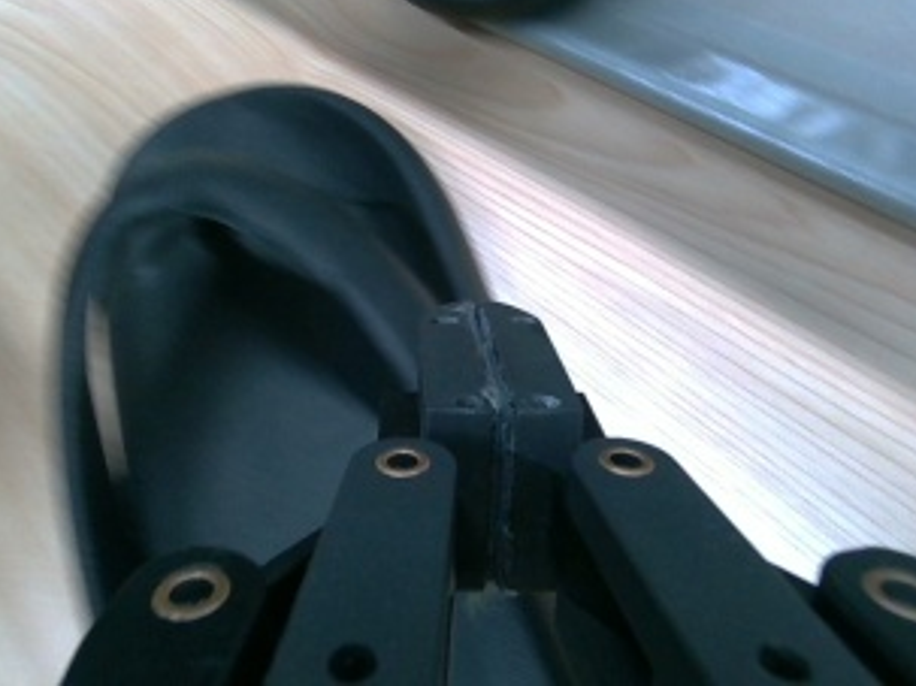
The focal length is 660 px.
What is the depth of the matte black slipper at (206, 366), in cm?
19.9
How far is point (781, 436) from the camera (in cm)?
15.8
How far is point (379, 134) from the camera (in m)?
0.211
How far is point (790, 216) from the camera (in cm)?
18.3
